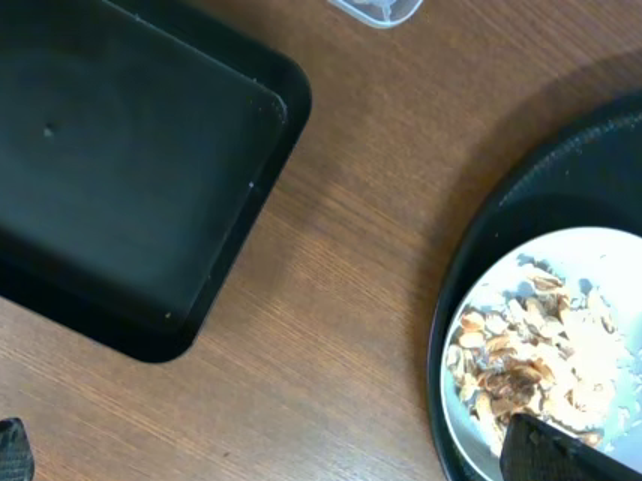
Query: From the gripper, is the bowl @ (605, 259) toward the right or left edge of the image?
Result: right
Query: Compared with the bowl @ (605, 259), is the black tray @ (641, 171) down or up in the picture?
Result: up
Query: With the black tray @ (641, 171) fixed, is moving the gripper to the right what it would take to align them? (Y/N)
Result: Y
